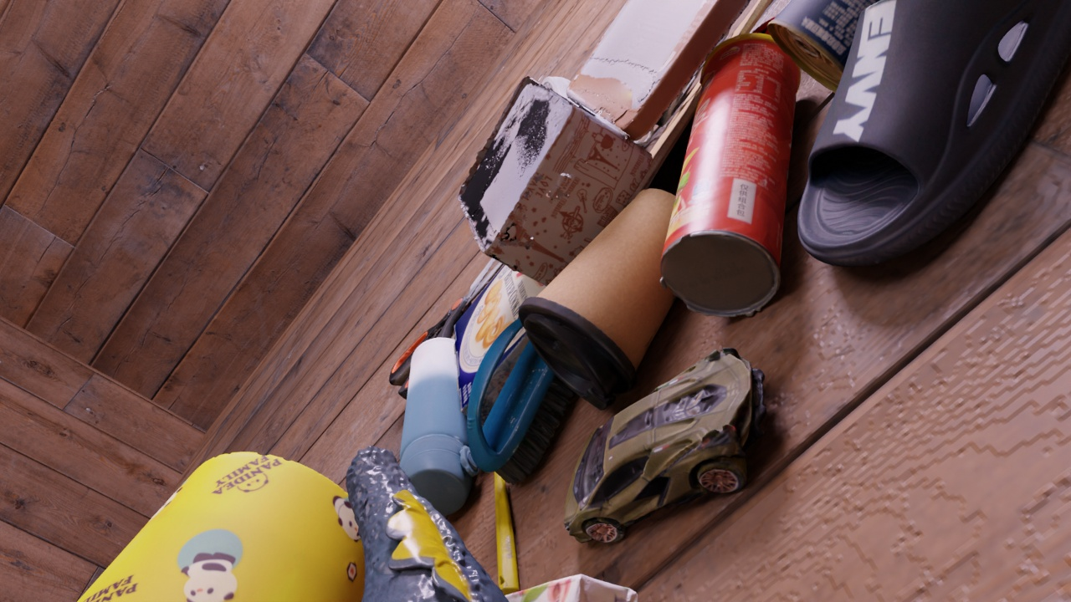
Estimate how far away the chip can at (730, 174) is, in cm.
50.5
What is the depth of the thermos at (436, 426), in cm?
70.3
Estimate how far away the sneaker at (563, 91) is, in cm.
78.9
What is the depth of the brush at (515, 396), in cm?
57.7
